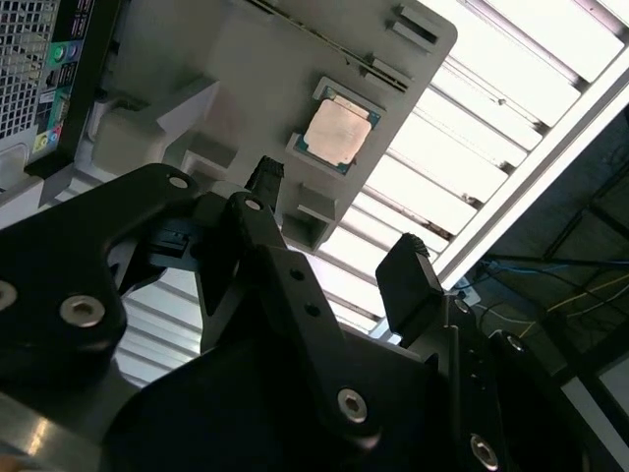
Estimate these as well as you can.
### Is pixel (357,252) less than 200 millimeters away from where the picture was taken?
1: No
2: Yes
1

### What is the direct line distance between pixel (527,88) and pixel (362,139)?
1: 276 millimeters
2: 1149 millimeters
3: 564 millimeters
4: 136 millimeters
4

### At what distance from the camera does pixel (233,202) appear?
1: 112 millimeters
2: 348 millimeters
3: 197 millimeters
1

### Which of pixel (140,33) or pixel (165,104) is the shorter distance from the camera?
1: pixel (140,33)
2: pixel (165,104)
2

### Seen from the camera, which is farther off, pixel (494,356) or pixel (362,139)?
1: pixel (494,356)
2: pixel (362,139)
2

